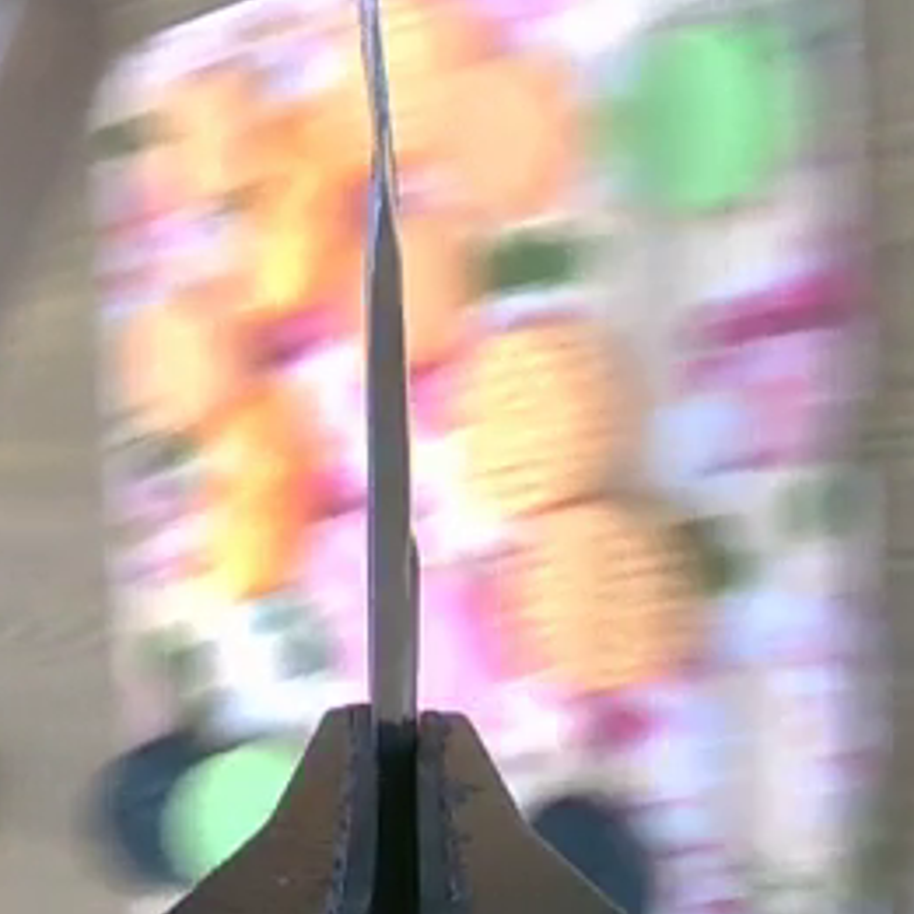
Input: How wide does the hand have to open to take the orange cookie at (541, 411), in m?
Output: 0.046 m
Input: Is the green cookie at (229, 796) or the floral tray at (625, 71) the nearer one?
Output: the floral tray
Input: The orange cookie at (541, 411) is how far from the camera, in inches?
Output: 14.3 in
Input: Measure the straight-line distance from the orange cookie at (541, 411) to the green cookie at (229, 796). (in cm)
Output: 15.0 cm
